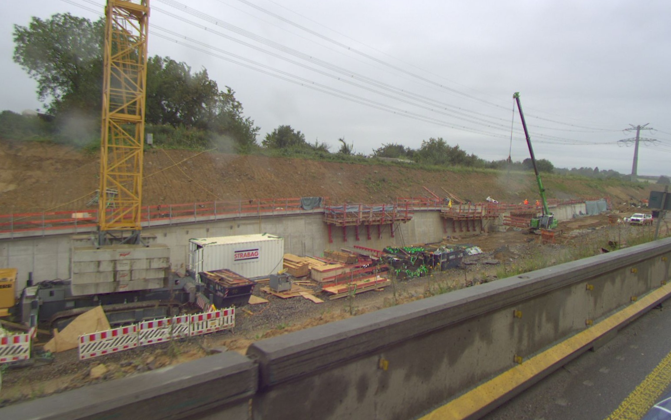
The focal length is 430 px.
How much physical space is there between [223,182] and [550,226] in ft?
136

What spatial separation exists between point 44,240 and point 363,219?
2718 centimetres

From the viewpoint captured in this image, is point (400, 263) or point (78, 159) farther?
point (78, 159)

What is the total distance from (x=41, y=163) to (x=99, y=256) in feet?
103

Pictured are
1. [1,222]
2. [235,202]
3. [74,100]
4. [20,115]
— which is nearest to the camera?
[1,222]

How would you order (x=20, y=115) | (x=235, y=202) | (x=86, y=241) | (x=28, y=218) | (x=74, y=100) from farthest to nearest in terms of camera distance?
(x=20, y=115)
(x=74, y=100)
(x=235, y=202)
(x=28, y=218)
(x=86, y=241)

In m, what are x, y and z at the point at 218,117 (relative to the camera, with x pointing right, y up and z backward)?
(-16.68, 12.77, -60.80)

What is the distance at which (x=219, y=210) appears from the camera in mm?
37864

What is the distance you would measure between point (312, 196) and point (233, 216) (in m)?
8.32

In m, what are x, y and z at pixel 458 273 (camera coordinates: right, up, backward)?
(9.21, -4.56, -32.97)

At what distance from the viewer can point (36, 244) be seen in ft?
89.9

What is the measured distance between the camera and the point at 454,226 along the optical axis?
57.8 meters

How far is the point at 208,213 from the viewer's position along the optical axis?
34.5 meters

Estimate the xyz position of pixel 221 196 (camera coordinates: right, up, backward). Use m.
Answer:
(-10.69, 1.27, -40.04)

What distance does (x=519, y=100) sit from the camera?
49811 mm

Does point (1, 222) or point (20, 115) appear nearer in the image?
point (1, 222)

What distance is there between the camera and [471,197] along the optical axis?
67.7 meters

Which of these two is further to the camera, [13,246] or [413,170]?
[413,170]

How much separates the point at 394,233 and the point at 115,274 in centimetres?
3464

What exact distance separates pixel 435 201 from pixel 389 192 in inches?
235

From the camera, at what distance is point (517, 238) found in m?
52.5

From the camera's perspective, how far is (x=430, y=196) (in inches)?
2115

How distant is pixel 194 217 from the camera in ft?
111
